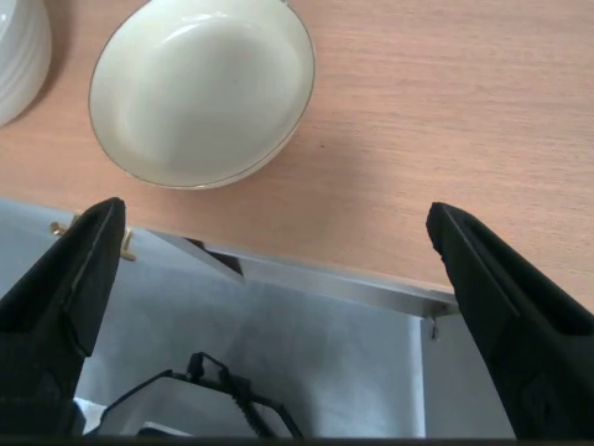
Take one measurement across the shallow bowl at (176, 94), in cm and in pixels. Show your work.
Actual size ≈ 13.3 cm
Endpoints: (89, 94), (311, 94)
Size in the image = 311 - 89 = 222 px
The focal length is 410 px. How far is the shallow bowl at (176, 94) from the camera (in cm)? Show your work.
Distance = focal length * actual size / size in the image = 410 * 13.3 / 222 = 24.6 cm
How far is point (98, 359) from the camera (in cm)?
104.7
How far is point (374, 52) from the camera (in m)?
0.226
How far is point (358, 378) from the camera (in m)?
0.907
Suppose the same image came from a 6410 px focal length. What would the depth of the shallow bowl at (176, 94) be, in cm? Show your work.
Distance = focal length * actual size / size in the image = 6410 * 13.3 / 222 = 384.0 cm
